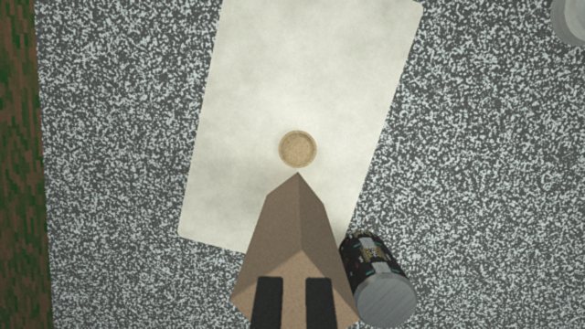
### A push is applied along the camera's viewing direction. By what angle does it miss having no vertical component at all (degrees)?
78 degrees.

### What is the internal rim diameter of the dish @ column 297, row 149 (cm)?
4.7cm.

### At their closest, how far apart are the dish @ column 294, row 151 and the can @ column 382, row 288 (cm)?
12.7cm.

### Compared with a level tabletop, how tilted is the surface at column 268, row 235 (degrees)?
90 degrees.

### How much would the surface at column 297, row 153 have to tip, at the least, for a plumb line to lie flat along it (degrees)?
90 degrees.

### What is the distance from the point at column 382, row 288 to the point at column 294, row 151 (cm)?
20.2cm.

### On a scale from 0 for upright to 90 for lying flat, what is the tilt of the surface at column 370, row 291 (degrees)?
90 degrees.

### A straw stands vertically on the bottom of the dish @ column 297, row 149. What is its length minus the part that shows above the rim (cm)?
0.6cm.

